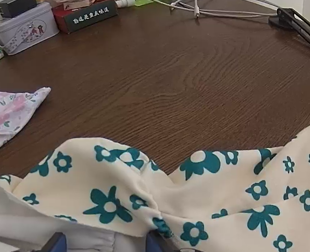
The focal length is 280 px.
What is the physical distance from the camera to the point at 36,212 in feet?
0.468

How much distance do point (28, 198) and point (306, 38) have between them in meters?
0.420

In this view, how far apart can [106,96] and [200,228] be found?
0.616 feet

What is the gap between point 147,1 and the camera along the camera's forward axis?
52.8cm

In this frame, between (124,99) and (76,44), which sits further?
(76,44)

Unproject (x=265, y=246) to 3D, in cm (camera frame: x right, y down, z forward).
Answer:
(6.8, 6.6, 14.1)

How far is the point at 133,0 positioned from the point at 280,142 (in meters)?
0.416

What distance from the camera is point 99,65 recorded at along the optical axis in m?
0.348

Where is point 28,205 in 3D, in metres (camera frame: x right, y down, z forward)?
(-0.073, 0.045, 0.142)

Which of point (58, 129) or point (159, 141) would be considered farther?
point (58, 129)

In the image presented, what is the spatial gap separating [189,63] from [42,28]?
0.933ft

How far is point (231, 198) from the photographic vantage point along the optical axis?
0.165m

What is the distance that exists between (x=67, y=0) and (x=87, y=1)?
0.122 ft

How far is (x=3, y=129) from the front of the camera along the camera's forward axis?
0.845 feet

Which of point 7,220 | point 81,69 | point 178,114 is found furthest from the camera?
point 81,69

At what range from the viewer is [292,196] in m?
0.167

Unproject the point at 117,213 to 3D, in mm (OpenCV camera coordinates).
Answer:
(-21, 49, 147)

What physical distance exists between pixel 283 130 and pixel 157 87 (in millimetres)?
137

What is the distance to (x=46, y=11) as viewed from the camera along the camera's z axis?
43.8 centimetres

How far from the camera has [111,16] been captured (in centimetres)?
48.8

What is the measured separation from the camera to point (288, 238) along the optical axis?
14.5cm

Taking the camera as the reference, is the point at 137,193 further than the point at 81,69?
No

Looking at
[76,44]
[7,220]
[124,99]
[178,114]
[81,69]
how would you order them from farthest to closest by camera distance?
1. [76,44]
2. [81,69]
3. [124,99]
4. [178,114]
5. [7,220]
